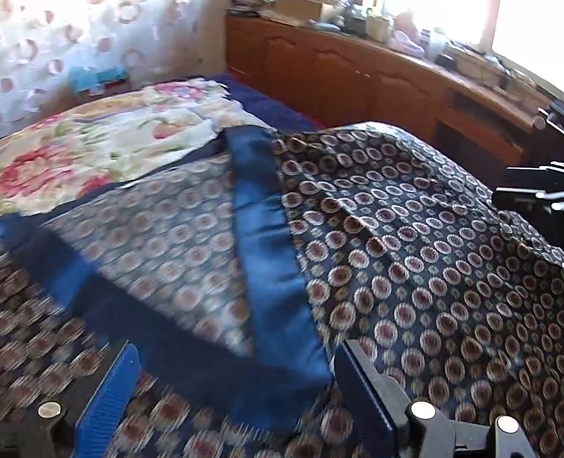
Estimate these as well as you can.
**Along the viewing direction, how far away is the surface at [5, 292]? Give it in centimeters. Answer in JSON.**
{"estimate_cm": 13.2}

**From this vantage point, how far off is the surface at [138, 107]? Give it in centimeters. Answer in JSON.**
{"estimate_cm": 98.6}

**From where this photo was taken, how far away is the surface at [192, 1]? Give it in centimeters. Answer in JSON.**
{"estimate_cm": 152.1}

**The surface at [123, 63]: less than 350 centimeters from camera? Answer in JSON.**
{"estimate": true}

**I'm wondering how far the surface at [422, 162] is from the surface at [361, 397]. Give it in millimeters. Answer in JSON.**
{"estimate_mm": 269}

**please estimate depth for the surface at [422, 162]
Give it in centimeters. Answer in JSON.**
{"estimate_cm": 29.7}

